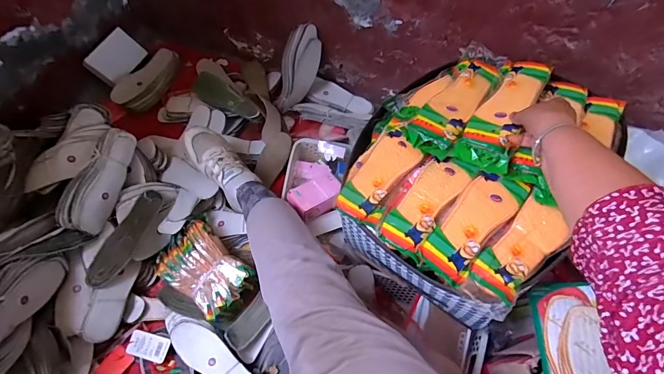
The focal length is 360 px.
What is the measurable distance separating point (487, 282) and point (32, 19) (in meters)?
1.127

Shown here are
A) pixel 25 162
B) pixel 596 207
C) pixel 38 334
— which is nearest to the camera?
pixel 596 207

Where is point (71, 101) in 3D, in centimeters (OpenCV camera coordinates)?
(-72.9, -23.9, 100.3)

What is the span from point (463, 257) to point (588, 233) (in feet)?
0.543

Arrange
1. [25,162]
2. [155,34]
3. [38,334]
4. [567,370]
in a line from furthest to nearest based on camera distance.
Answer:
[155,34], [25,162], [38,334], [567,370]

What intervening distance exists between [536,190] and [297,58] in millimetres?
651

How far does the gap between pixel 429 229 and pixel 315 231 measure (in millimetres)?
306

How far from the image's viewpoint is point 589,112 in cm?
59.6

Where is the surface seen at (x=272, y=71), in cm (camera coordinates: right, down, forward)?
(-18.2, -35.5, 110.6)

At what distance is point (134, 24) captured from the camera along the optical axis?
3.821 feet

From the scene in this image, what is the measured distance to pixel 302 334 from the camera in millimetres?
466

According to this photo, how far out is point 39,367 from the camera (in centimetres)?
65.5

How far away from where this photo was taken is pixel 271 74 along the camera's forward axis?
1099 millimetres

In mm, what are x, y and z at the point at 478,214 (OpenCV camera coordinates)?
(208, 38, 512)

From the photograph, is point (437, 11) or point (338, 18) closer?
point (437, 11)

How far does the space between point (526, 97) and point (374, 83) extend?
1.634ft

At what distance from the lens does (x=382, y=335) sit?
0.463 metres

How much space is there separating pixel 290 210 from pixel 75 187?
47.0 centimetres

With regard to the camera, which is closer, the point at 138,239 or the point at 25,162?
the point at 138,239

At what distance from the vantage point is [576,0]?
0.669m

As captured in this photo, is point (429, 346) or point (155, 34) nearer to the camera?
point (429, 346)

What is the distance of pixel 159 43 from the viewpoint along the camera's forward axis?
1227 mm

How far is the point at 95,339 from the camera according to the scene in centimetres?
71.3
